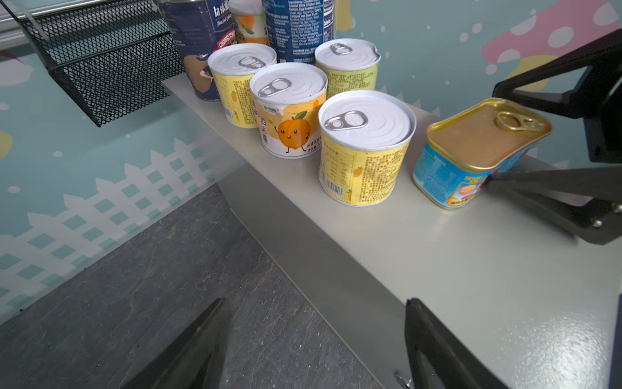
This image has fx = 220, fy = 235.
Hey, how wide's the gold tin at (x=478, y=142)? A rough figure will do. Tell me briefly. The gold tin at (x=478, y=142) has a width of 0.05 m.
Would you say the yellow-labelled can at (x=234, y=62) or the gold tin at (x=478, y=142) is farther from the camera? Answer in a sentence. Of the yellow-labelled can at (x=234, y=62) and the gold tin at (x=478, y=142), the one with the larger depth is the yellow-labelled can.
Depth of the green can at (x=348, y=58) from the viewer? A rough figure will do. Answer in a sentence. The range from the camera to the green can at (x=348, y=58) is 0.24 m.
